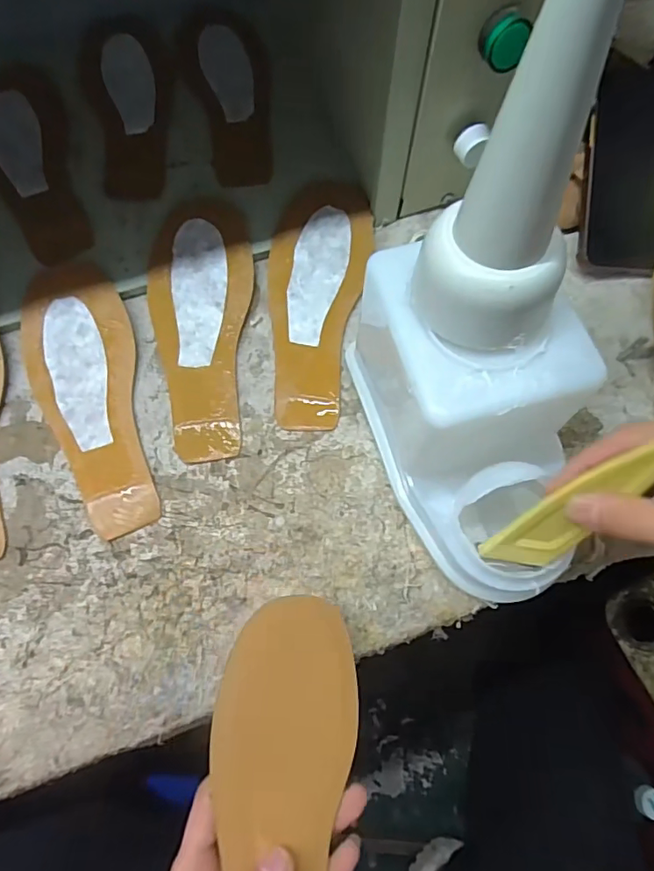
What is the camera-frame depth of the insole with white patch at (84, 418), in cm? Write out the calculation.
Edges: (60, 265), (125, 536)
Real size across the view ≈ 20.3 cm
Size in the image = √((125 − 60)² + (536 − 265)²) = 279 px
Focal length ≈ 520 px
Depth = focal length × real size ÷ size in the image = 520 × 20.3 ÷ 279 = 37.8 cm
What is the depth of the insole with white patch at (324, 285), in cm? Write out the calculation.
Edges: (337, 182), (285, 430)
Real size across the view ≈ 19.4 cm
Size in the image = √((337 − 285)² + (430 − 182)²) = 253 px
Depth = focal length × real size ÷ size in the image = 520 × 19.4 ÷ 253 = 39.9 cm
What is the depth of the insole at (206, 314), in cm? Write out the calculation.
Edges: (200, 198), (200, 464)
Real size across the view ≈ 20.2 cm
Size in the image = 464 − 198 = 266 px
Depth = focal length × real size ÷ size in the image = 520 × 20.2 ÷ 266 = 39.5 cm
